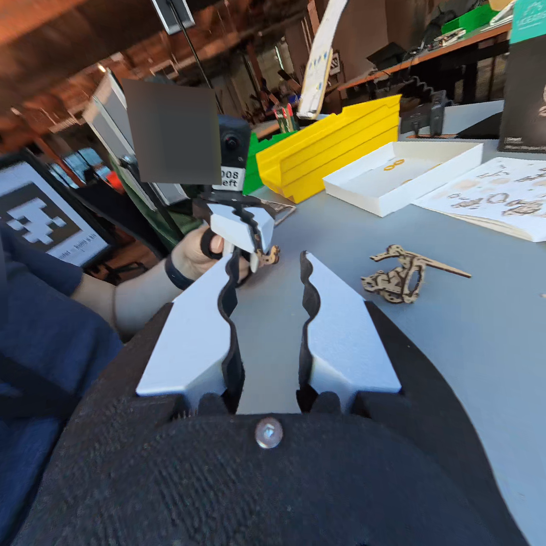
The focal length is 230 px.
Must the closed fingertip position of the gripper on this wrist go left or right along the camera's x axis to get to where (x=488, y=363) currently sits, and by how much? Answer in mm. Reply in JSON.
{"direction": "right", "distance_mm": 153}

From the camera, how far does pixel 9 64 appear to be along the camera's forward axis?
3329mm

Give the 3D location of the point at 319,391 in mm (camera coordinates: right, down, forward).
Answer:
(15, 39, 75)

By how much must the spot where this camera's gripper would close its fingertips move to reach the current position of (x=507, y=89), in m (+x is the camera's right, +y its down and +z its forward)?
(0.313, -0.231, 0.151)

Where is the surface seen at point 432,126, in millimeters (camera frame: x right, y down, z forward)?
(337, -310, 483)

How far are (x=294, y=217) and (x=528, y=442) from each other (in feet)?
1.355

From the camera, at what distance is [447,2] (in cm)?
220.6

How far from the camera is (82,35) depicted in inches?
134.28

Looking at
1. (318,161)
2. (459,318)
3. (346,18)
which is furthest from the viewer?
(346,18)

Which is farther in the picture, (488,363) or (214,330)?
(488,363)

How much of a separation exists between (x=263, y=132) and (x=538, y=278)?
1.896 m

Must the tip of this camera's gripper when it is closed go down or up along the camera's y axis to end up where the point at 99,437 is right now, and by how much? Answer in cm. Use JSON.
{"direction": "down", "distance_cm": 5.1}

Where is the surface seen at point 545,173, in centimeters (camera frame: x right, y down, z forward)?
(31.9, -11.6, 26.8)

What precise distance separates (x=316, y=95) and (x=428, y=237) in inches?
38.62

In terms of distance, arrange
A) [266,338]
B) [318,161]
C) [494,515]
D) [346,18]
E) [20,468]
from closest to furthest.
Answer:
[494,515], [20,468], [266,338], [318,161], [346,18]

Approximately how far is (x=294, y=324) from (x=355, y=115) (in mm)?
614

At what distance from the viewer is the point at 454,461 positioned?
4.9 cm

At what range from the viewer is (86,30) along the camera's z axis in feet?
11.149

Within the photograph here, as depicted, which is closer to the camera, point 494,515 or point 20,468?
point 494,515

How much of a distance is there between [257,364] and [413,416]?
0.649 feet

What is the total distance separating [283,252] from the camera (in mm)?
385

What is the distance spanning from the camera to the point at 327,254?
0.332m

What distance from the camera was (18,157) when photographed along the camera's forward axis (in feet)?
1.863

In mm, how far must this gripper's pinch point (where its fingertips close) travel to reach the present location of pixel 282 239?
272

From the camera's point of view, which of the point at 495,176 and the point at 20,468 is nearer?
the point at 20,468

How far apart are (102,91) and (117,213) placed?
1.861 feet

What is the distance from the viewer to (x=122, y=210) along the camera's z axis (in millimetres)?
1097
